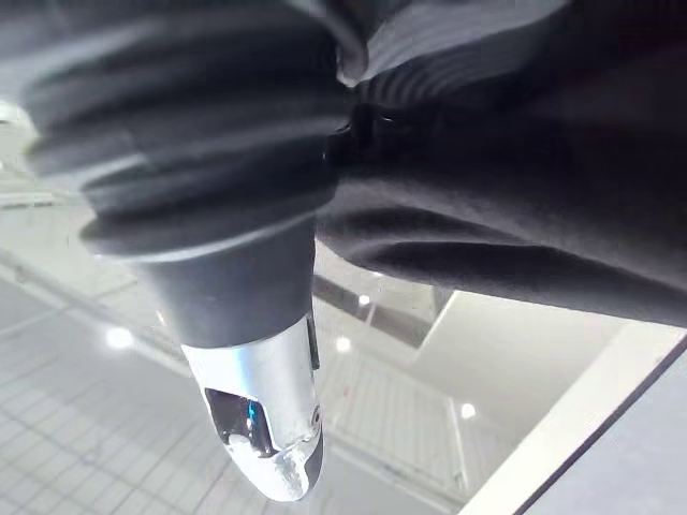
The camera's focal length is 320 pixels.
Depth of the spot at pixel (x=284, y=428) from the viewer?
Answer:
Around 65 mm.
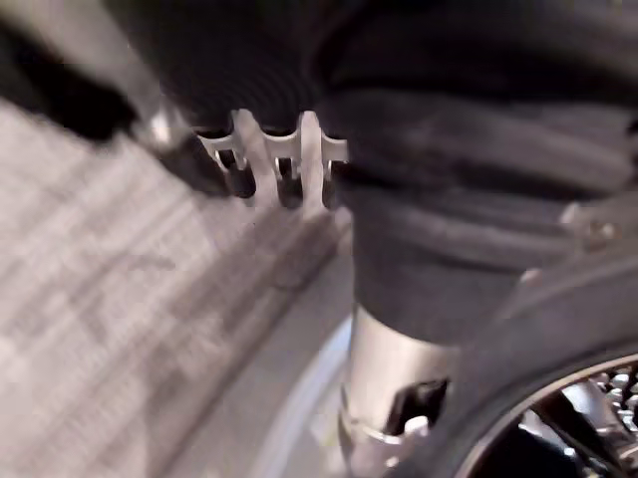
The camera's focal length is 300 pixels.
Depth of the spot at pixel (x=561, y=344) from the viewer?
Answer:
Around 107 mm.
